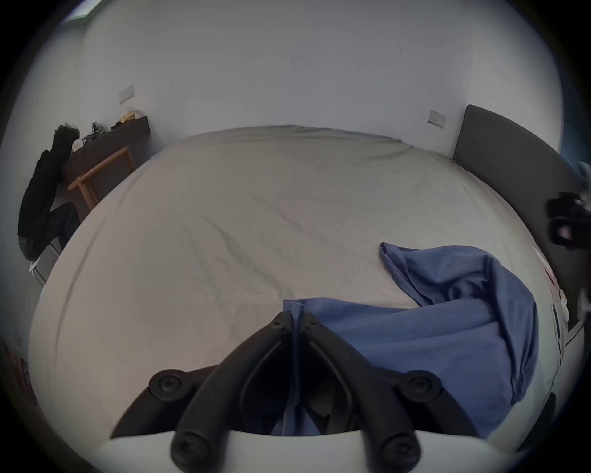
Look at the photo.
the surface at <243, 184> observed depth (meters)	0.378
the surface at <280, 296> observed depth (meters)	0.198
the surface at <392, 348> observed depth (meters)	0.140
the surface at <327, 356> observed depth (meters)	0.062
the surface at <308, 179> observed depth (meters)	0.401
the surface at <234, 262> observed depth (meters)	0.230
